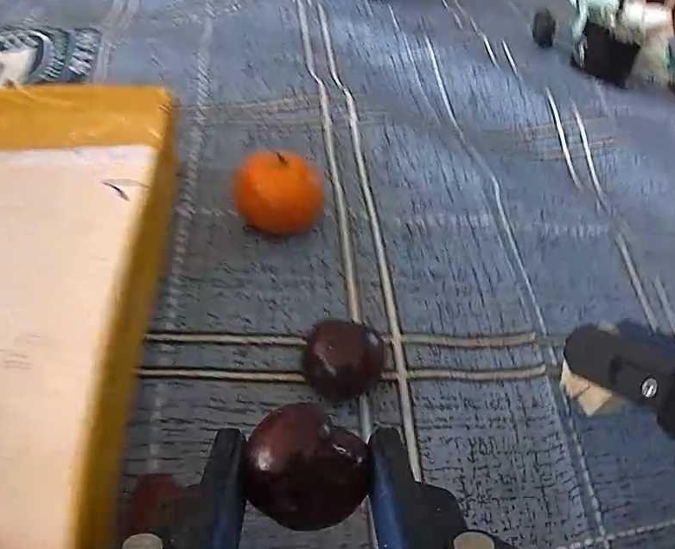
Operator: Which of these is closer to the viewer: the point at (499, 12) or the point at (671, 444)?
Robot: point at (671, 444)
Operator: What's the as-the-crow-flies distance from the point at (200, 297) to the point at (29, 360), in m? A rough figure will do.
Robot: 0.07
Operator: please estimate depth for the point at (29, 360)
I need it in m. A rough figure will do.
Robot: 0.17
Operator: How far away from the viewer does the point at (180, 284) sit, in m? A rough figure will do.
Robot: 0.21
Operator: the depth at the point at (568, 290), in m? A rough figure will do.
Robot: 0.24
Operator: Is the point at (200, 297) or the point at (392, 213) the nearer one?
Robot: point at (200, 297)
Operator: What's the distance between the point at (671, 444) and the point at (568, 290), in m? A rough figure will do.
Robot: 0.09
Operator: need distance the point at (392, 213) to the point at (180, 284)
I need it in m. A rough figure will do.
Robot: 0.11
